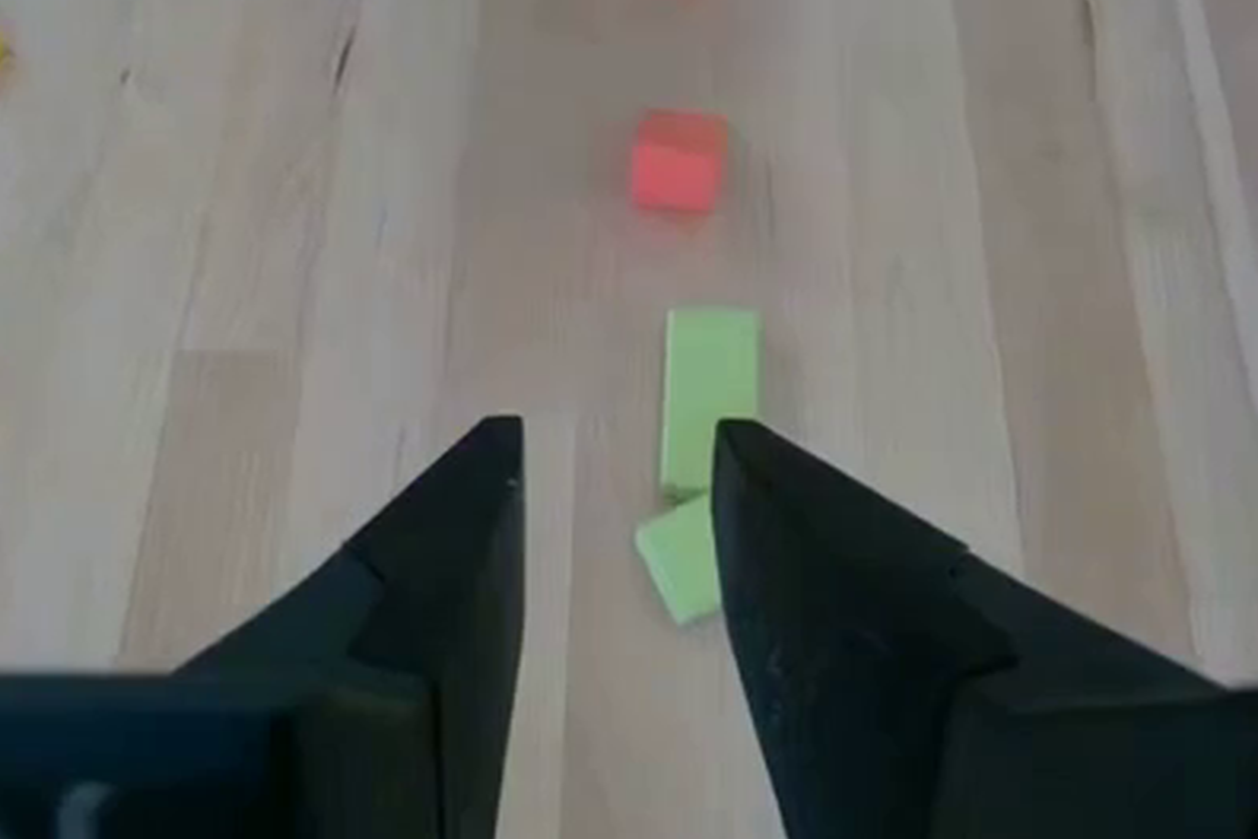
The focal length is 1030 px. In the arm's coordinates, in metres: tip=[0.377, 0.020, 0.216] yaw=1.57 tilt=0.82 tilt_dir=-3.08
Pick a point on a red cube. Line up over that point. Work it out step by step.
Red cube: at (681, 160)
Where the gripper would land: (610, 699)
Error right in the image ≈ 0.031 m
Error up in the image ≈ 0.174 m
Image right, in the arm's axes = (cos(yaw), sin(yaw)) = (cos(1.57), sin(1.57)) = (0.001, 1.000)
Image up, in the arm's axes = (-sin(yaw), cos(yaw)) = (-1.000, 0.001)
Move = error right * image right + error up * image up = 0.031 * (0.001, 1.000) + 0.174 * (-1.000, 0.001) = (-0.174, 0.031) m
Goal = tip + move = (0.377, 0.020) + (-0.174, 0.031) = (0.203, 0.051) m
Length of the move = sqrt((-0.174)^2 + 0.031^2) = 0.177 m
Lined up already (within 0.02 m)? 0.177 >= 0.02, so no
